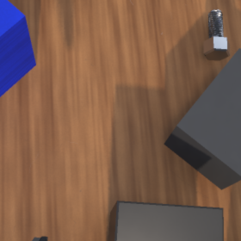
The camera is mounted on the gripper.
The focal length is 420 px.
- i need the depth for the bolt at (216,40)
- It's about 274 millimeters away.
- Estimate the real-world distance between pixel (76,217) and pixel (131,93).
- I get 85 millimeters.
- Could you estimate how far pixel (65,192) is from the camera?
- About 250 millimeters from the camera.
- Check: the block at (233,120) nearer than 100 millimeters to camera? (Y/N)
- N.
